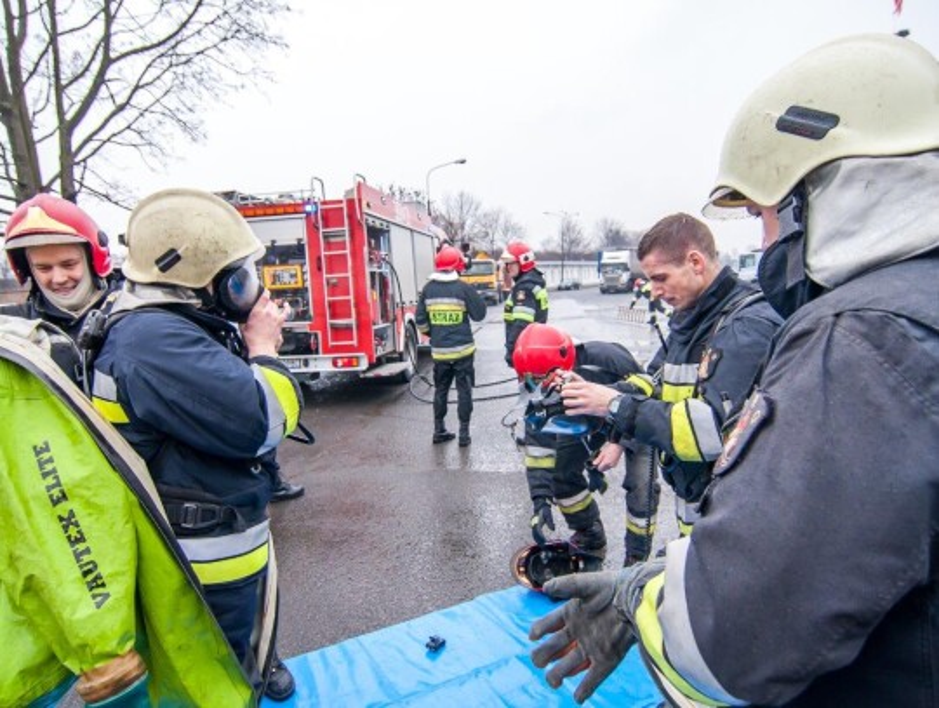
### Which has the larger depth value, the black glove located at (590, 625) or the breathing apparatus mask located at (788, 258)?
the black glove

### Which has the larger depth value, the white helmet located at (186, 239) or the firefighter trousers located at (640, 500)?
the firefighter trousers

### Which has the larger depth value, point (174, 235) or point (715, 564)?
point (174, 235)

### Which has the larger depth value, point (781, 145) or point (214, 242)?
point (214, 242)

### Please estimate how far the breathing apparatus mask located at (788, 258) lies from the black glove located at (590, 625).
0.65 m

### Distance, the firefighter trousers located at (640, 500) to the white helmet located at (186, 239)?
1.96 m

